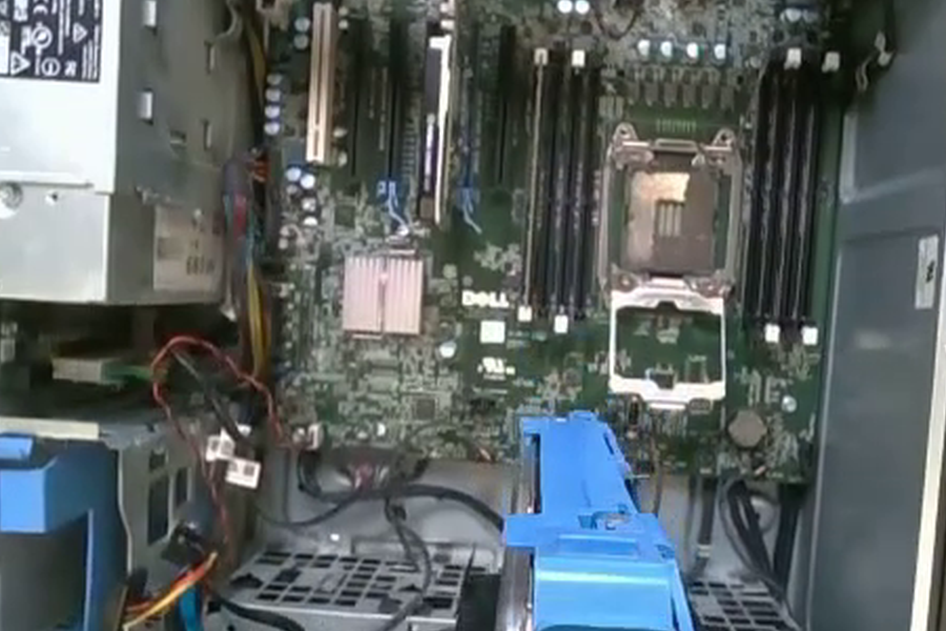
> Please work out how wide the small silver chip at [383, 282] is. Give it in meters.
0.044 m.
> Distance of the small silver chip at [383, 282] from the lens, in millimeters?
462 mm.
